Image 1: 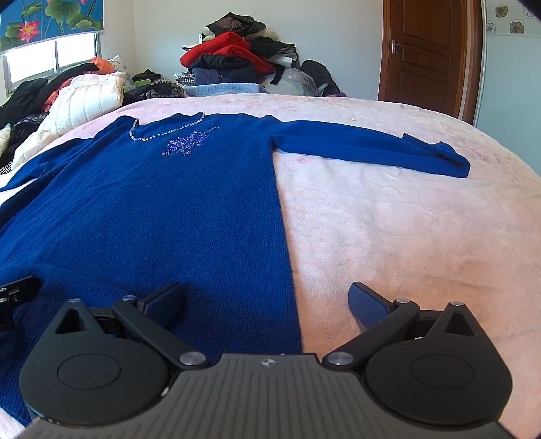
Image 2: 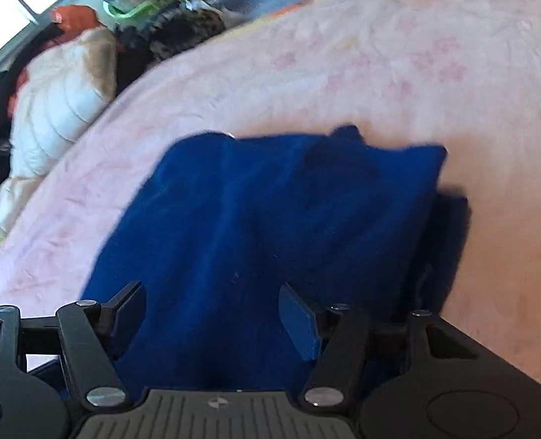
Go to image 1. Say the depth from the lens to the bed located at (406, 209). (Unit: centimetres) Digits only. 21.1
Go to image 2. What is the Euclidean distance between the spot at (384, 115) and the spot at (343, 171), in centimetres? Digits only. 8.0
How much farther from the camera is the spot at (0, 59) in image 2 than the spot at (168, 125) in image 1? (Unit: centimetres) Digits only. 110.7
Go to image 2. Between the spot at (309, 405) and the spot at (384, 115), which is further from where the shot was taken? spot at (384, 115)
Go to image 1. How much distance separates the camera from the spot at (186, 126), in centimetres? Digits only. 40.9
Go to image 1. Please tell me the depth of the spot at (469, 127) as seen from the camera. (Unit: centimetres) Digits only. 53.2
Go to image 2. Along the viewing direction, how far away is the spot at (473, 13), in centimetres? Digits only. 25.6
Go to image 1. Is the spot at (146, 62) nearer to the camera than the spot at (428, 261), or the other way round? spot at (428, 261)
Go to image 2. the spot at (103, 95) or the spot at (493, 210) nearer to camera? spot at (493, 210)
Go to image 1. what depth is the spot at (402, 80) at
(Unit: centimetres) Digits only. 175.4
